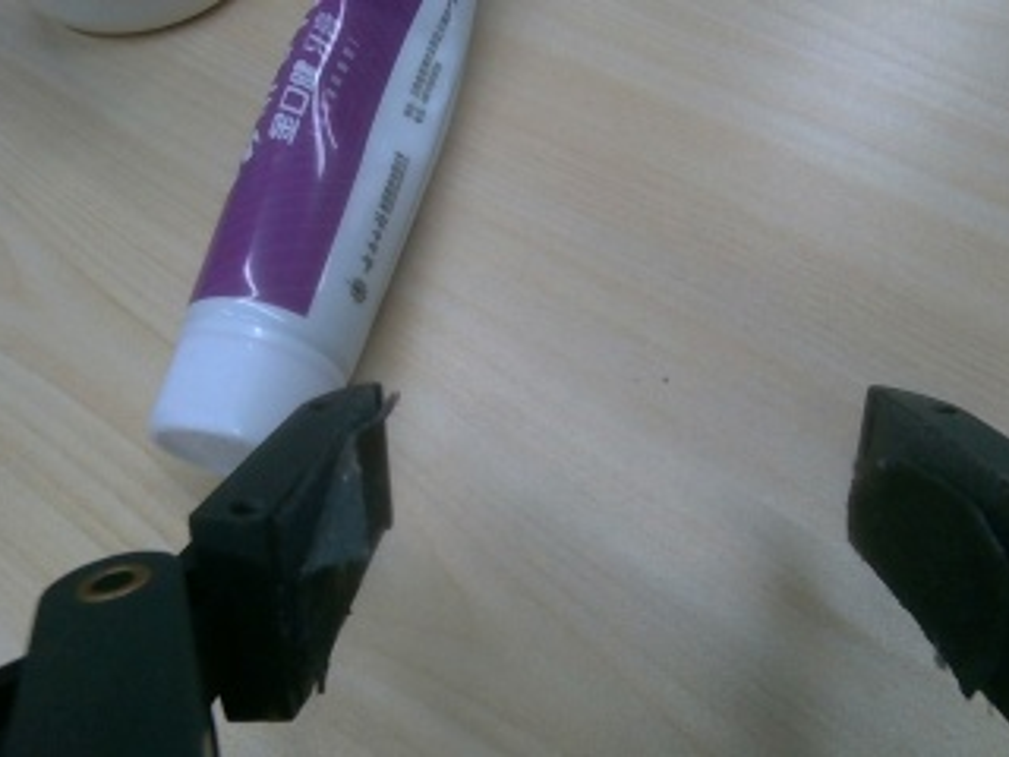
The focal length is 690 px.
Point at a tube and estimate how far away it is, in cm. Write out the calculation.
Position in the image: (351, 127)
Edge pixels: (232, 194), (394, 255)
Size in pixels = √((394 - 232)² + (255 - 194)²) = 173 px
Real size ≈ 3.1 cm
Distance from the camera = focal length · real size / size in pixels = 690 · 3.1 / 173 = 12.4 cm
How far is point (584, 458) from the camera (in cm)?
13.0
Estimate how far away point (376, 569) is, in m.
0.122
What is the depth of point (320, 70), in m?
0.138
